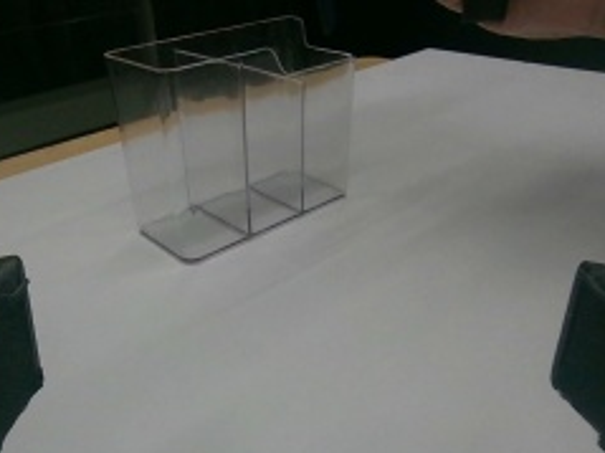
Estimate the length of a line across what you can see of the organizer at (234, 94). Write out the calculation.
Physical span ~ 13.1 cm
Edges: (127, 161), (348, 118)
Apparent span = sqrt((348 - 127)**2 + (161 - 118)**2) = 225 px
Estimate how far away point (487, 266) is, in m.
0.289
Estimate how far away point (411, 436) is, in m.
0.199
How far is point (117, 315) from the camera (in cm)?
26.9
